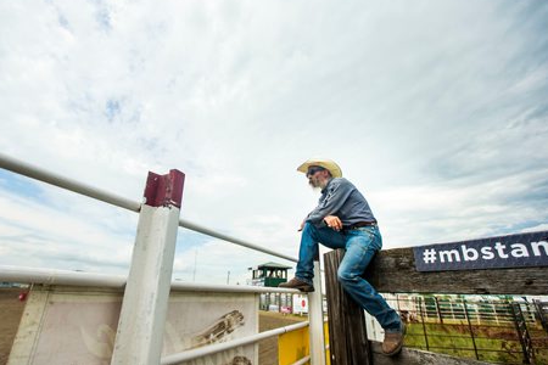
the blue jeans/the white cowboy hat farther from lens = white cowboy hat
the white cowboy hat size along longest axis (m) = 0.38
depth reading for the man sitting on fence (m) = 2.25
